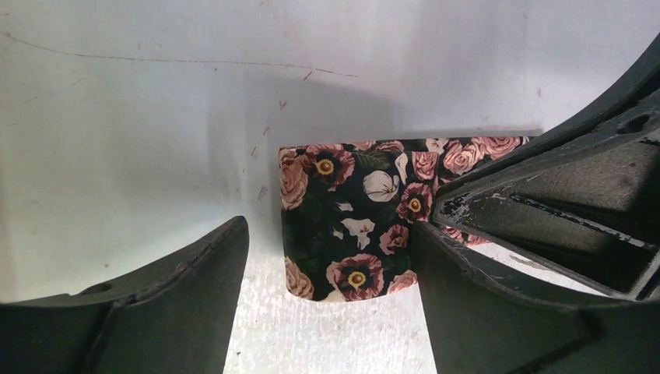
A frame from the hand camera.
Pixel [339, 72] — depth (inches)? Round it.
7 inches
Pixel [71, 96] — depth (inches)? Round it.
5 inches
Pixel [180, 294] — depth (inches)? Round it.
3 inches
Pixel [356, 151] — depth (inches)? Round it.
5 inches
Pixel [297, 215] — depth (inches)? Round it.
5 inches
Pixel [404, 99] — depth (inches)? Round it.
8 inches
